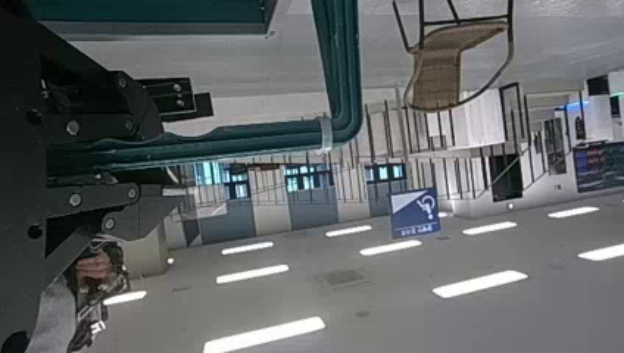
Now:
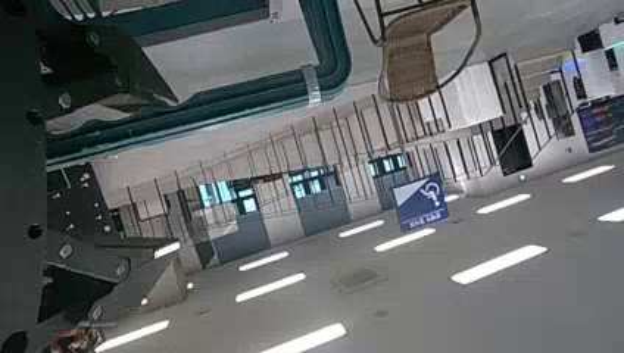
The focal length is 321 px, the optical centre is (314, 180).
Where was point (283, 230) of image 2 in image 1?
[271, 220]
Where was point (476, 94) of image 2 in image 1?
[483, 118]
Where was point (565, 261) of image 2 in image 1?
[543, 289]
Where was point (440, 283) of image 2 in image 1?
[421, 293]
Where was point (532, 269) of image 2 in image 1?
[511, 293]
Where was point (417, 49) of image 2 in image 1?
[447, 62]
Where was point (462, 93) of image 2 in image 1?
[470, 114]
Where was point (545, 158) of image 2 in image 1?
[535, 190]
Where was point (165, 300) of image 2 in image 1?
[146, 271]
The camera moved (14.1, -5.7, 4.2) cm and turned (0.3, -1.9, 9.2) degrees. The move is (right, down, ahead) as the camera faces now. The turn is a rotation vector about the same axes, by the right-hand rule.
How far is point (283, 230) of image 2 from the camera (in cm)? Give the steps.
In image 1: (271, 220)
Lens distortion: small
With the camera's turn undone = (271, 220) rotated by (-0.3, 1.9, -9.2) degrees = (289, 227)
Shift in x = 289 - 283 = 6 px, too small to triangulate
Depth: about 793.9 cm
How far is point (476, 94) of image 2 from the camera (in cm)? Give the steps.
In image 1: (483, 118)
Lens distortion: small
With the camera's turn undone = (483, 118) rotated by (-0.3, 1.9, -9.2) degrees = (484, 91)
Shift in x = 484 - 476 = 8 px, too small to triangulate
Depth: about 480.3 cm
